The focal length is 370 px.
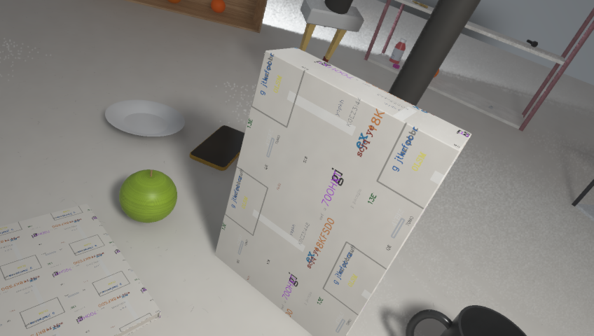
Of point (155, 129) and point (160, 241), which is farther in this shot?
point (155, 129)

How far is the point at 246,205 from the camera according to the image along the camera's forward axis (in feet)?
1.478

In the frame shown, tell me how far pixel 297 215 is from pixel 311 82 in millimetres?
147

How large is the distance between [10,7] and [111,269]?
1001 mm

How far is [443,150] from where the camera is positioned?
0.301 m

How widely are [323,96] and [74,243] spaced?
0.354 metres

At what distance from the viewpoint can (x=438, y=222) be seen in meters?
0.756

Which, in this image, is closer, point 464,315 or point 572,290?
point 464,315

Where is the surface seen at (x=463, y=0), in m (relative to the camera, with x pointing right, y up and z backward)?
(0.199, 0.200, -0.443)

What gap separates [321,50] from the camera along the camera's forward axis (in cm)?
164.9

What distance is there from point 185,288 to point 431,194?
0.319m

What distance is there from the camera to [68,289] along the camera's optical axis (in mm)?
405

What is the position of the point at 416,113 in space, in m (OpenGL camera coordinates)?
(0.109, 0.050, -0.338)

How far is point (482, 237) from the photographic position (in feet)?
2.486

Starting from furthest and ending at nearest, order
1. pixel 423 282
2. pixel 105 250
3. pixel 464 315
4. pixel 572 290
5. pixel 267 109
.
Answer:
pixel 572 290 > pixel 423 282 > pixel 105 250 > pixel 464 315 > pixel 267 109

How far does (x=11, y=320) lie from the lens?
0.363 m

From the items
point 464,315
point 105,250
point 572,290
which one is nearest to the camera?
point 464,315

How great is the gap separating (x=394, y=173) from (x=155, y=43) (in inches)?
40.37

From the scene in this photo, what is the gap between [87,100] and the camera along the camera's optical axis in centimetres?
75.2

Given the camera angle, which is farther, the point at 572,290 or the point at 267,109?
the point at 572,290

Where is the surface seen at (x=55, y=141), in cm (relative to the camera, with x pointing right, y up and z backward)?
(-40.3, 4.4, -61.9)

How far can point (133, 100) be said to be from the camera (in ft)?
2.526

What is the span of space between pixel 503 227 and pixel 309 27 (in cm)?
60.1
